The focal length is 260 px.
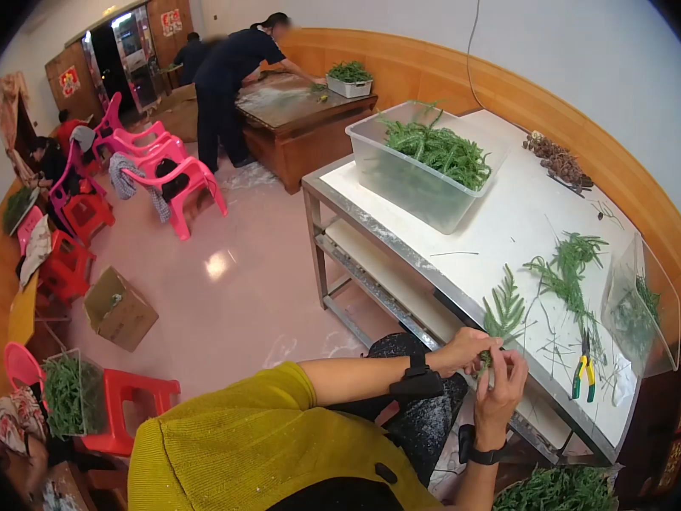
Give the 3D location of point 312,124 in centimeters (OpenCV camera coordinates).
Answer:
(-16.5, -76.3, 137.7)

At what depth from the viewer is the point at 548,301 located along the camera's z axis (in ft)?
1.326

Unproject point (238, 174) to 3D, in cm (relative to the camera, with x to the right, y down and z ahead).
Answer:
(-80.8, -64.0, 188.3)

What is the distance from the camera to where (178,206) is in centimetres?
133.3

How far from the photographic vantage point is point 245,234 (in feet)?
5.074

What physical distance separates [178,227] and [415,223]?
4.908ft

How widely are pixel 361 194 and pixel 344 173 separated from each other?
90 mm

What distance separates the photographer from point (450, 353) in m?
0.332

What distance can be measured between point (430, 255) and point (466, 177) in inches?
6.67

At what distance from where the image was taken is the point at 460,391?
1.521 feet

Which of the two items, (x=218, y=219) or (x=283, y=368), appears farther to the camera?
(x=218, y=219)

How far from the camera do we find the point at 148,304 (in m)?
1.115

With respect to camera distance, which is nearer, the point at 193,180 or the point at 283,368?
the point at 283,368

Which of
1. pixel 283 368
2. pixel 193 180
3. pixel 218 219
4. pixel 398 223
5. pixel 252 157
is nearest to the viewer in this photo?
pixel 283 368

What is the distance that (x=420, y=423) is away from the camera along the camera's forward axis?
436mm

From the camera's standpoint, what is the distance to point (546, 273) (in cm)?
41.9

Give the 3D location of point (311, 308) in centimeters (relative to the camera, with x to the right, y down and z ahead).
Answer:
(-14.1, 26.0, 125.6)

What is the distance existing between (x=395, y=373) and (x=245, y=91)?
228.9cm

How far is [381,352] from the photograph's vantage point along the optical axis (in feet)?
1.711

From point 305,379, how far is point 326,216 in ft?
1.720

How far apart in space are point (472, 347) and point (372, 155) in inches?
15.86

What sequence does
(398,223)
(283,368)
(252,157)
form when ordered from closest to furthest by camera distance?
(283,368) → (398,223) → (252,157)

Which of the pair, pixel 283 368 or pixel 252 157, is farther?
pixel 252 157
